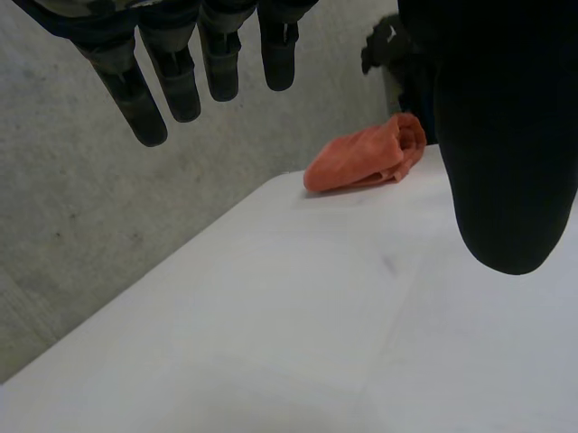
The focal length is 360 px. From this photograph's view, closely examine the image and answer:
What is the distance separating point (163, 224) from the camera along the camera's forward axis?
0.757 m

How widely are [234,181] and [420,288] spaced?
636 millimetres

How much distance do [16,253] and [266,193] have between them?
1.683 feet

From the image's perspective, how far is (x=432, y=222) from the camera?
0.471 meters

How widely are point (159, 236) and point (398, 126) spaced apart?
0.529m

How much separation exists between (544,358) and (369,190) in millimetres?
418

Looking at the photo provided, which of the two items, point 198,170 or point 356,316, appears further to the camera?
point 198,170

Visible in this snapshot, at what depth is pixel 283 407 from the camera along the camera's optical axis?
298mm

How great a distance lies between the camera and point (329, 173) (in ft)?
2.192

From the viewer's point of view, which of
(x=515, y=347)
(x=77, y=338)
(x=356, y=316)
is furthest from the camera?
(x=77, y=338)

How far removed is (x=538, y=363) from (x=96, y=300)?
66.3cm

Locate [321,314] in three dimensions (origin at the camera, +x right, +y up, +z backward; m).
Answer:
(0.034, -0.104, -0.389)

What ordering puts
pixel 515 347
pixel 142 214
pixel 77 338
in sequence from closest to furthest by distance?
pixel 515 347 → pixel 77 338 → pixel 142 214

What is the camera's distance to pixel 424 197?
54.2cm

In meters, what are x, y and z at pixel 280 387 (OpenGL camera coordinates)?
(-0.009, -0.152, -0.319)

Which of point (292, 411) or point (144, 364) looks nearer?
point (292, 411)

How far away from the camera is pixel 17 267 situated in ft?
1.827

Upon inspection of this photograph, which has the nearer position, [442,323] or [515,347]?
[515,347]

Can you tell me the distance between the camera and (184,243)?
79.2 cm

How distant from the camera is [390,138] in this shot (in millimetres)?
606

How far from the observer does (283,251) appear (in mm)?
559

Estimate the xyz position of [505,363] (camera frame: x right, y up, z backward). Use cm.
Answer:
(15.9, -10.7, -26.0)

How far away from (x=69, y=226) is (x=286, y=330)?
0.459m
